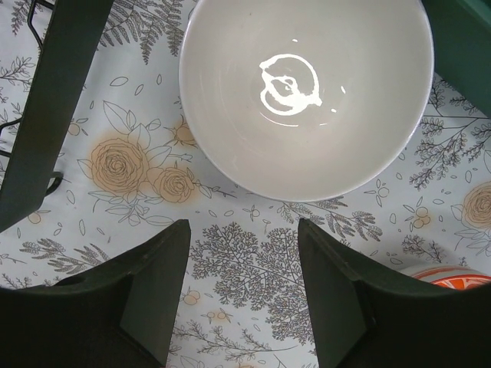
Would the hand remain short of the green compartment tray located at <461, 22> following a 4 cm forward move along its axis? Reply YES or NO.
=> YES.
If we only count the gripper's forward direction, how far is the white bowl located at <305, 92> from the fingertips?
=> Roughly 0.089 m.
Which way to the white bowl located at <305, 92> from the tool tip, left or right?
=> Right.
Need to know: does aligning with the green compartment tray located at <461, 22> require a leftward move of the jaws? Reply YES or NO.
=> NO.
